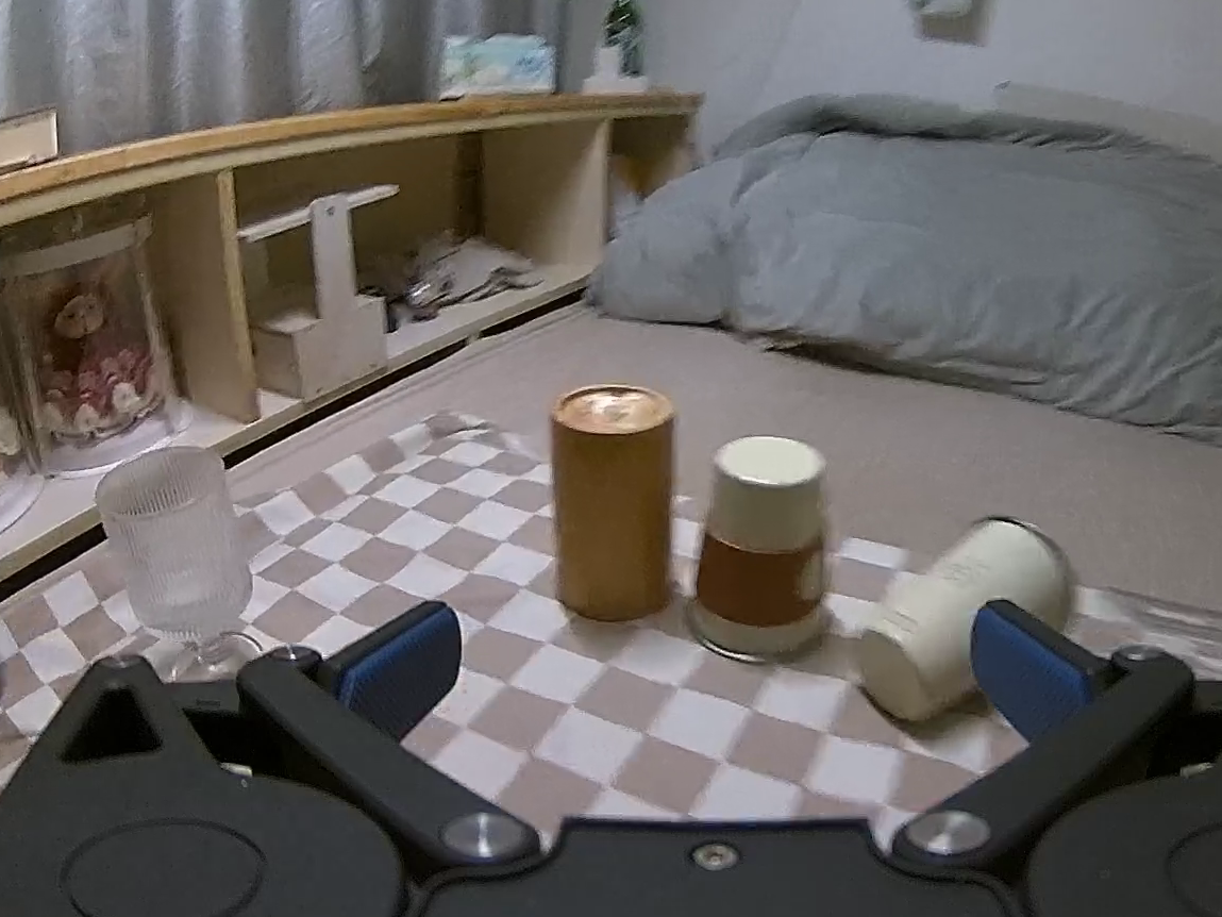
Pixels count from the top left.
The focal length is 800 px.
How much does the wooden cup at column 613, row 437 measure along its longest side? ~13.3 cm
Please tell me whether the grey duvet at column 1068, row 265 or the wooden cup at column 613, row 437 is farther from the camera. The grey duvet
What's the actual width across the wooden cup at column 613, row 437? ~6.4 cm
